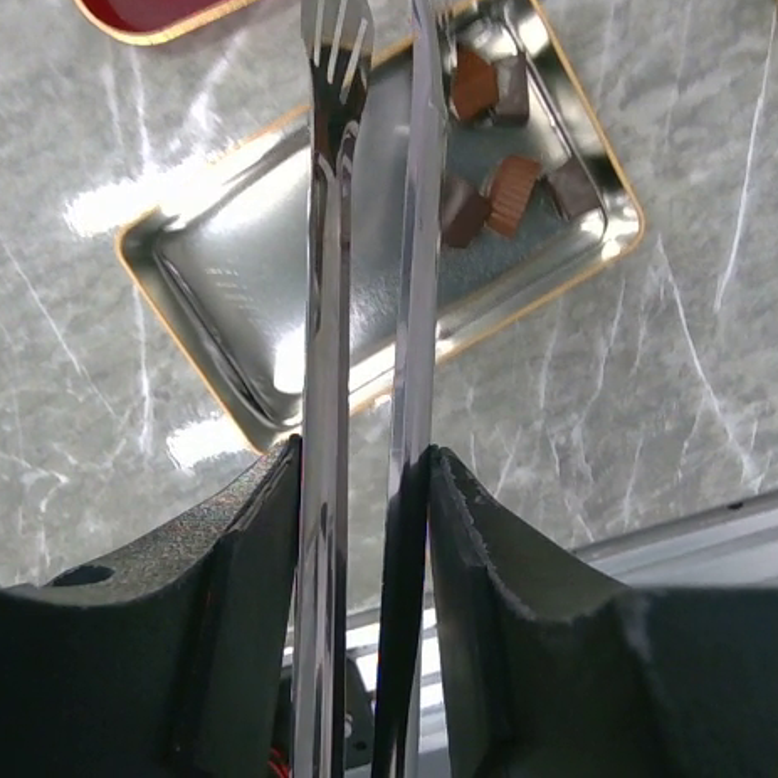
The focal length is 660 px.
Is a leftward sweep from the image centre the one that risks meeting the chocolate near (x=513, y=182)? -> No
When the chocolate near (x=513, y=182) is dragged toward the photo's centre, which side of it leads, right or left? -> Left
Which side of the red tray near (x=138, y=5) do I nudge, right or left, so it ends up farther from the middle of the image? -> Right
